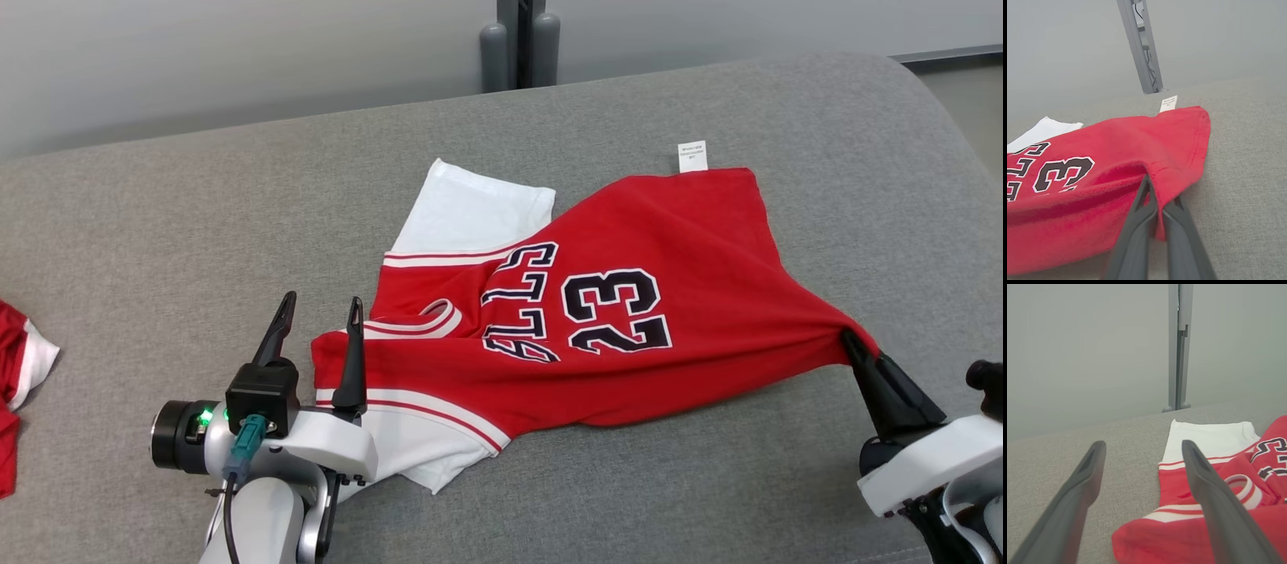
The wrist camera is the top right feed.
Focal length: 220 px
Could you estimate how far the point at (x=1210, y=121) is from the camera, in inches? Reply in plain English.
Measured from the camera, the point at (x=1210, y=121) is 11.4 inches away.
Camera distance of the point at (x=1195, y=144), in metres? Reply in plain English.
The depth of the point at (x=1195, y=144) is 0.241 metres.
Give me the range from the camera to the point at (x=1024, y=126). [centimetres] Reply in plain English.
Along the camera's viewing axis, the point at (x=1024, y=126) is 43.2 centimetres out.
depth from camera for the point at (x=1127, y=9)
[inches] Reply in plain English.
Relative to the camera, the point at (x=1127, y=9) sits at a depth of 22.5 inches.
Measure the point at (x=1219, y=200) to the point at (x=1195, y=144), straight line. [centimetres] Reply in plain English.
The point at (x=1219, y=200) and the point at (x=1195, y=144) are 7.2 centimetres apart.
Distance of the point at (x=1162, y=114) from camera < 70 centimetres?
yes
